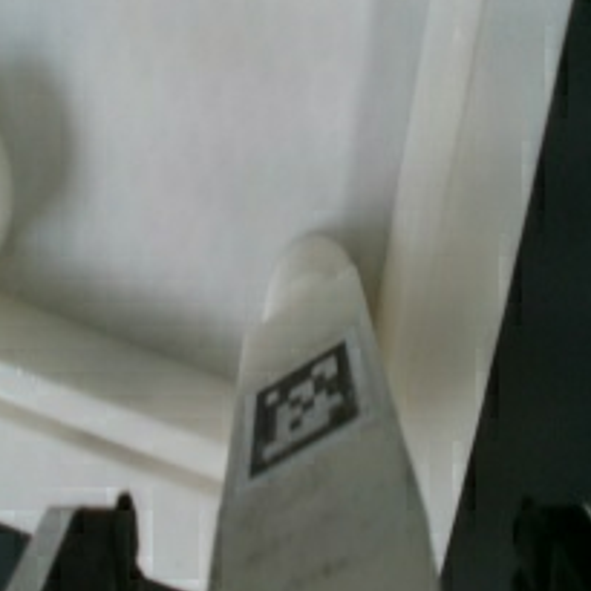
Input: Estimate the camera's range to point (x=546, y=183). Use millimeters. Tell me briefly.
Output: Point (x=546, y=183) appears at a camera distance of 146 millimeters.
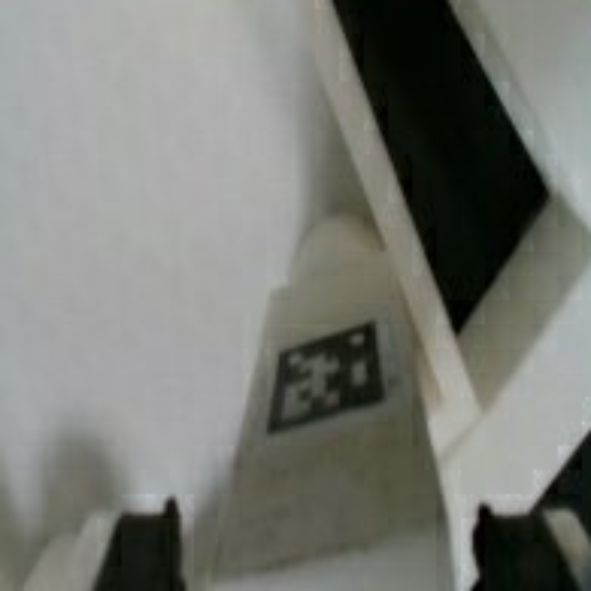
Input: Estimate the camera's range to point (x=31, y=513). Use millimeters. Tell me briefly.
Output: Point (x=31, y=513) appears at a camera distance of 171 millimeters.
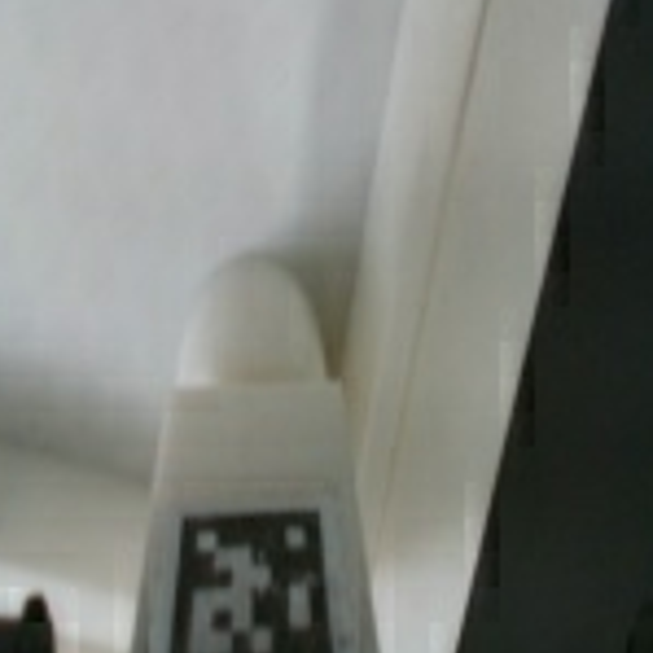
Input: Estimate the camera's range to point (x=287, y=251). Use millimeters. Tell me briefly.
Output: Point (x=287, y=251) appears at a camera distance of 152 millimeters.
